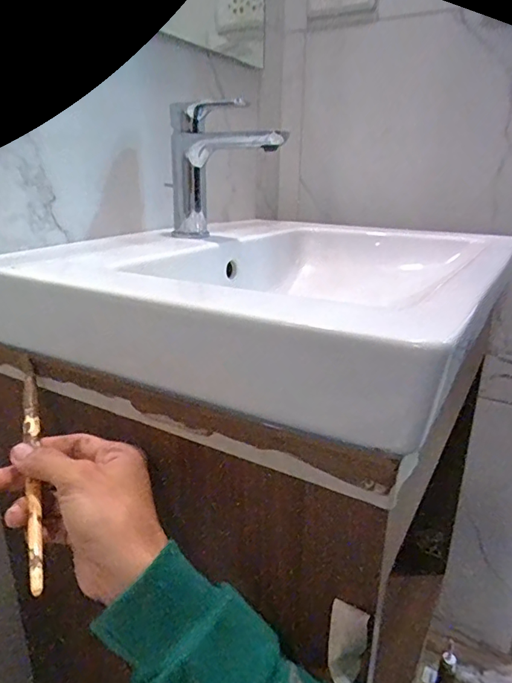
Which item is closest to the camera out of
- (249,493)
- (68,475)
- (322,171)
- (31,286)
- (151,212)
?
(68,475)

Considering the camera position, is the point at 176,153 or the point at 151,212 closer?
the point at 176,153

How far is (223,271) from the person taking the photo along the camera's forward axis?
24.16 inches

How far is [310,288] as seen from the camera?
75.0 cm

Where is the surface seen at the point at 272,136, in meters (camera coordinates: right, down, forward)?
(0.018, -0.227, 0.532)

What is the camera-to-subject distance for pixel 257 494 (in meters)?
0.333

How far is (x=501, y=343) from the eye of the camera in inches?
31.92

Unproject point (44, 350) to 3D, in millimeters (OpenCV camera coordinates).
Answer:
(-190, 8, 430)

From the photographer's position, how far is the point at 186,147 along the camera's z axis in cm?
59.0

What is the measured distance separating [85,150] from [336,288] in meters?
0.395

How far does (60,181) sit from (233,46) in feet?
1.307

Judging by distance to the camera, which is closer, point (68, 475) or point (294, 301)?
point (68, 475)

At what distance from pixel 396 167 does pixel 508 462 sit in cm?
60.2

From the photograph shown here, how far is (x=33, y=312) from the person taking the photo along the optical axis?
408mm

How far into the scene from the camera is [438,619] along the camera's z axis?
1033mm

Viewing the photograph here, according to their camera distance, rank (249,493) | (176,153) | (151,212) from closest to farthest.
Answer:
(249,493) < (176,153) < (151,212)

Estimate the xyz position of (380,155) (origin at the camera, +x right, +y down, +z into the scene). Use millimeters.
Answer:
(222, -332, 853)

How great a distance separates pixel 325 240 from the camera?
2.569ft

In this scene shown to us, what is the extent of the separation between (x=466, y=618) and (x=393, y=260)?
31.56 inches

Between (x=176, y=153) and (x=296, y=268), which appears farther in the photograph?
(x=296, y=268)

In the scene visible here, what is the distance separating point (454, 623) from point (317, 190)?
95.2 cm

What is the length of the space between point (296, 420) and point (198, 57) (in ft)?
2.039

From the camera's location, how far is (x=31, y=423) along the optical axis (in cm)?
36.6
